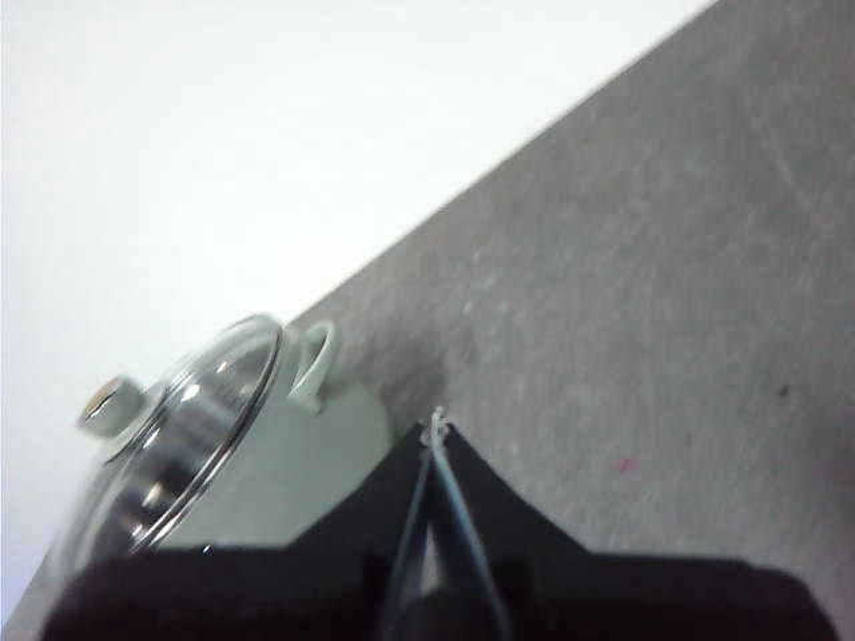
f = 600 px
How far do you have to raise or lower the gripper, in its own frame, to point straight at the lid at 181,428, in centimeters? 18.3 cm down
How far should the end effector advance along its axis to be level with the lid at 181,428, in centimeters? 30.2 cm
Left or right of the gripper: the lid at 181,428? Left
